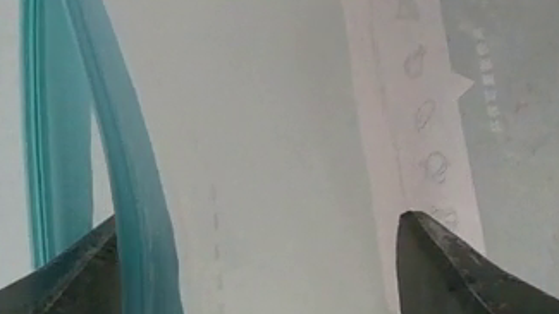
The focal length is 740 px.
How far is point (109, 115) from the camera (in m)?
0.222
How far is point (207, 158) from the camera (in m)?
0.223
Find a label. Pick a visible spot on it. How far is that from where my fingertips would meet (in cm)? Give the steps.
Where the fingertips would meet: at (270, 230), depth ≈ 14.9 cm
Label: at (413, 108), depth ≈ 22.5 cm
Ahead = object depth − fingertip depth = 22.5 − 14.9 = 7.6 cm
Right of the fingertips ≈ 4.3 cm
Down from the fingertips ≈ -2.8 cm
Total distance = √(ahead² + right² + down²) = √(7.6² + 4.3² + (-2.8)²) = 9.2 cm
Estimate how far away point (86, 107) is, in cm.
22.2
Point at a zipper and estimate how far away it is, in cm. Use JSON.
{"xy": [129, 193], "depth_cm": 22.1}
